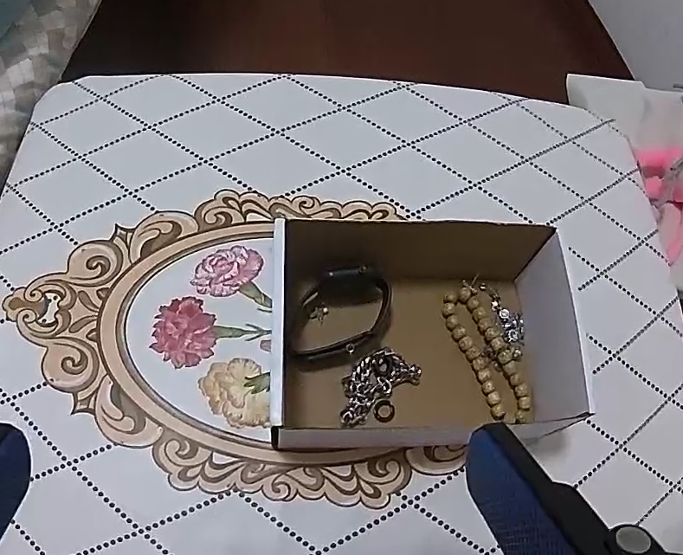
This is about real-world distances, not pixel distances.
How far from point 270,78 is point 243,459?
31.6cm

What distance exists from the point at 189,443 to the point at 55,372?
0.10 meters

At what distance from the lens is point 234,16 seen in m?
1.14

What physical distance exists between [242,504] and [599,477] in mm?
241

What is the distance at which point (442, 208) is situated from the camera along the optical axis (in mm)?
399

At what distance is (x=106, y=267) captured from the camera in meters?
0.35

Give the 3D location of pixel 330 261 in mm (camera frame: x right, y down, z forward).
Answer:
(-7, -10, 336)

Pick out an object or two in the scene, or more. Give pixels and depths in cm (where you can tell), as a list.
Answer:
- white diamond-pattern cloth [241, 151]: 40.2 cm
- silver chain [376, 381]
- open white cardboard box [568, 325]: 29.9 cm
- black bracelet [341, 316]
- wooden bead string [482, 357]

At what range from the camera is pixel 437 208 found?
1.308ft

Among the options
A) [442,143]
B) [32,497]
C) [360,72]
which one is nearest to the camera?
[32,497]

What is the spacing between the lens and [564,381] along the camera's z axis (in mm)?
300

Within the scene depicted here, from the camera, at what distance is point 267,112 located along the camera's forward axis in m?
0.42

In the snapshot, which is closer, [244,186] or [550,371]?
[550,371]

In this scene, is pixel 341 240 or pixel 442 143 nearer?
pixel 341 240

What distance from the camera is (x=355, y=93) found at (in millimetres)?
443

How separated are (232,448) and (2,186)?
322 mm

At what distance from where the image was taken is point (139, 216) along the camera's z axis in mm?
368

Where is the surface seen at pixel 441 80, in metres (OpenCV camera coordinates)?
(0.233, -0.432, 1.114)
